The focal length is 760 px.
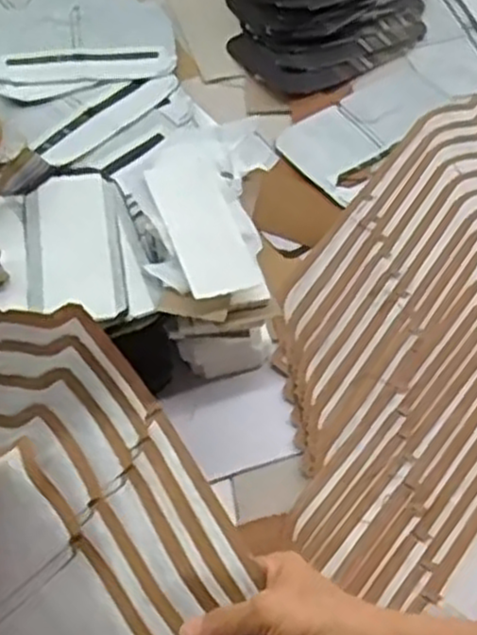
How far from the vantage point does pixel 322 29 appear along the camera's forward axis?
0.881 m

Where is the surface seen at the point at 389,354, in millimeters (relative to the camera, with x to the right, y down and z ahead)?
(130, 32, 643)

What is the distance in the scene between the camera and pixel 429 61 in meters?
0.871

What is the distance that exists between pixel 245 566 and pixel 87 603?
10.1 cm

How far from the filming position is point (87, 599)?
18.33 inches

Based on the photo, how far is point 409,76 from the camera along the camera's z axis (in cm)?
86.1

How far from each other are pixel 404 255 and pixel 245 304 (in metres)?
0.206

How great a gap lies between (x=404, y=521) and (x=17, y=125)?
55.0 cm

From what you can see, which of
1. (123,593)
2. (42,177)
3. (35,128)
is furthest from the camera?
(35,128)

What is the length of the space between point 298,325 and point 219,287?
0.130m

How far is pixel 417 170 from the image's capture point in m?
0.766

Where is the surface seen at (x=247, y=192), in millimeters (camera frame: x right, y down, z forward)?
(8, -103, 634)

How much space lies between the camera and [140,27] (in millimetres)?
896

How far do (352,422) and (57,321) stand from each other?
24.1 centimetres

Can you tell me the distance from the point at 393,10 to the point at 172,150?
410 mm

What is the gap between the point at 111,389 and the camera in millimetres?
554

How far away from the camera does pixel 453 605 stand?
510mm

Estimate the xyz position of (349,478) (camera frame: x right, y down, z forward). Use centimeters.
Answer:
(8.6, 12.5, 57.5)

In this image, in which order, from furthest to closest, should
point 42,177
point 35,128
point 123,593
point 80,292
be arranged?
point 35,128
point 42,177
point 80,292
point 123,593

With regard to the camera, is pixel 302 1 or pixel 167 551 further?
pixel 302 1

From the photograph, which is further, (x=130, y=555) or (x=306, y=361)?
(x=306, y=361)

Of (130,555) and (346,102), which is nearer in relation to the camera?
(130,555)

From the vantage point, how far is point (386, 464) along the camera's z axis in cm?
57.6
